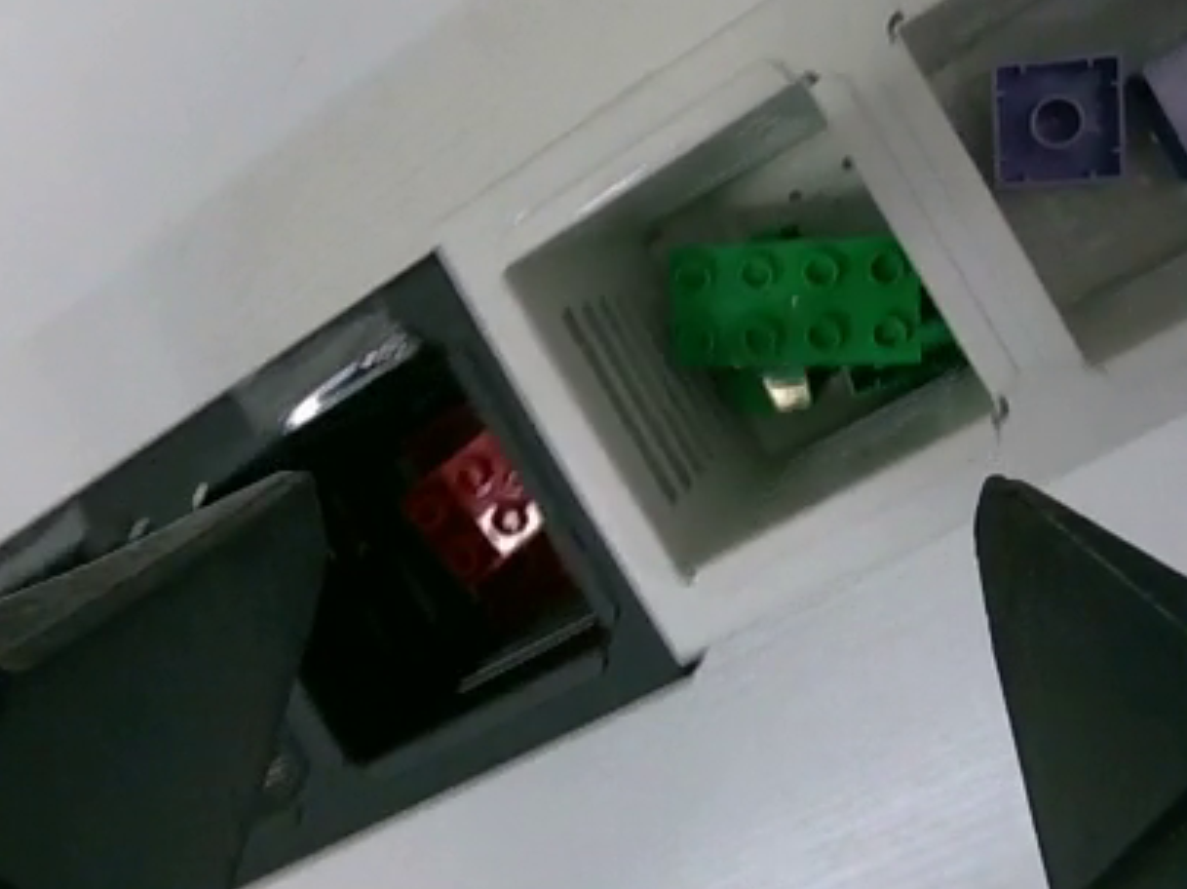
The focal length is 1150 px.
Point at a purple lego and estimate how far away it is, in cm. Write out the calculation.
Location: (1056, 109)
Edges: (995, 119), (1124, 119)
Size in the image = 1124 - 995 = 129 px
Real size ~ 3.2 cm
Distance = focal length * real size / size in the image = 1150 * 3.2 / 129 = 28.5 cm
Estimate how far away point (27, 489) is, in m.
0.442
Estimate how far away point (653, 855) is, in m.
0.400
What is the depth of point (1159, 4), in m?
0.300
